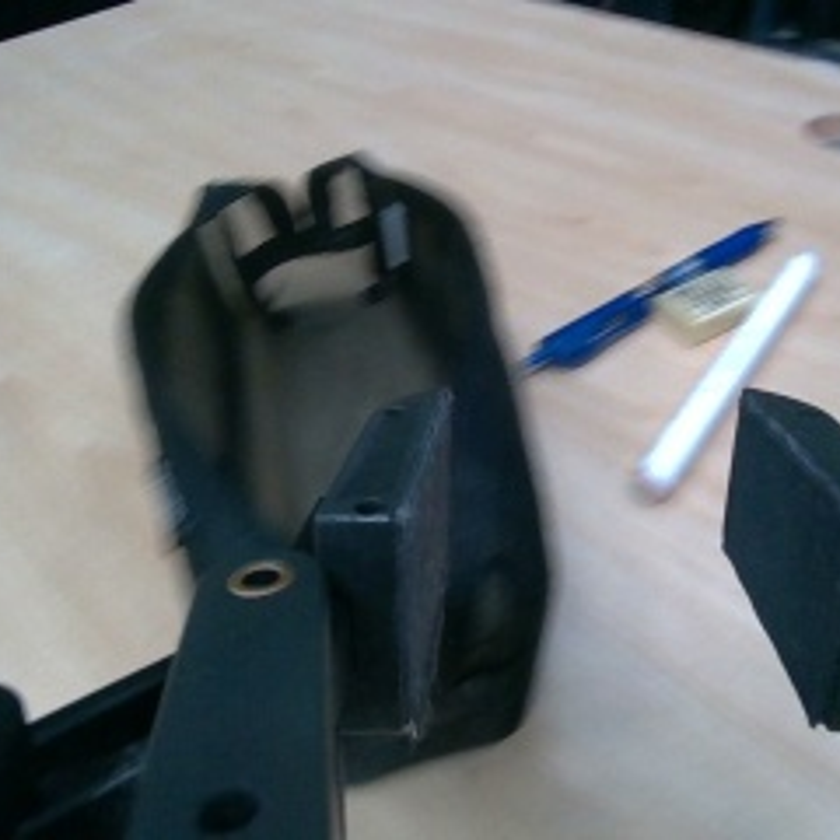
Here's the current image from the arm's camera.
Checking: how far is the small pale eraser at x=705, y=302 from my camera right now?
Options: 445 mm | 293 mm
293 mm
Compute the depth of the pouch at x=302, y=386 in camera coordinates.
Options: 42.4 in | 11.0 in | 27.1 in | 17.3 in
11.0 in
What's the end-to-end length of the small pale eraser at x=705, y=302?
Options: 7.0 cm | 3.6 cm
3.6 cm
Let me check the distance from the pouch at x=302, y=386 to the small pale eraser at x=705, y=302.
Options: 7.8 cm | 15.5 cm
15.5 cm
